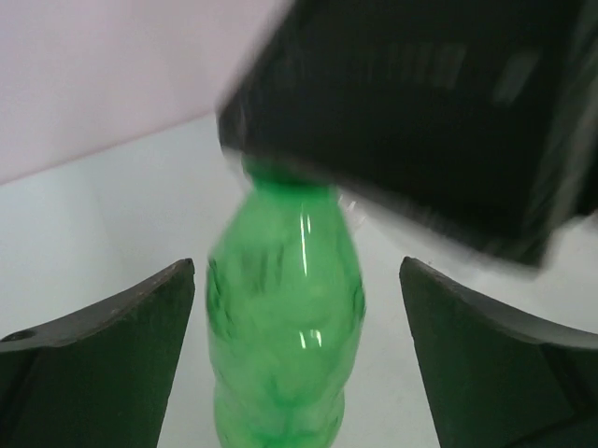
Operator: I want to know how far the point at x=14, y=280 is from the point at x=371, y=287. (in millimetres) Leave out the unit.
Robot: 407
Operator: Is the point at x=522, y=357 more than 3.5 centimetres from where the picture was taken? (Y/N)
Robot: Y.
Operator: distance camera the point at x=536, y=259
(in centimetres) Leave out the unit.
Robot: 5.0
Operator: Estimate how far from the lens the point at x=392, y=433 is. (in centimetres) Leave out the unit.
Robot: 30.2
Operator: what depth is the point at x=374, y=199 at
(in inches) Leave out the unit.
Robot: 2.6
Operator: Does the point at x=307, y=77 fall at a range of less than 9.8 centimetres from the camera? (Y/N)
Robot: Y.
